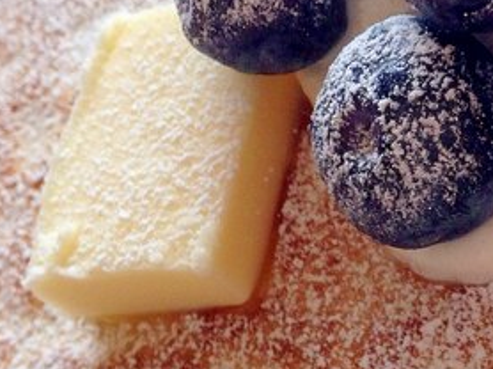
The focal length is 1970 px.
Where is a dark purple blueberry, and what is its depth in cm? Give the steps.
Location: (415, 133)
Opposite edges: (398, 16), (431, 243)
Span in the image = √((431 − 398)² + (243 − 16)²) = 229 px
Actual span ≈ 1.6 cm
Distance = focal length × actual span / span in the image = 1970 × 1.6 / 229 = 13.8 cm
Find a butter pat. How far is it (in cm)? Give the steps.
Location: (162, 178)
Opposite edges: (105, 316), (211, 61)
Span in the image = √((211 − 105)² + (316 − 61)²) = 276 px
Actual span ≈ 2.2 cm
Distance = focal length × actual span / span in the image = 1970 × 2.2 / 276 = 15.7 cm
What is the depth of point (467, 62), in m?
0.136
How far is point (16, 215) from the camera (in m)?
0.172
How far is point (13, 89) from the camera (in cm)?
17.9
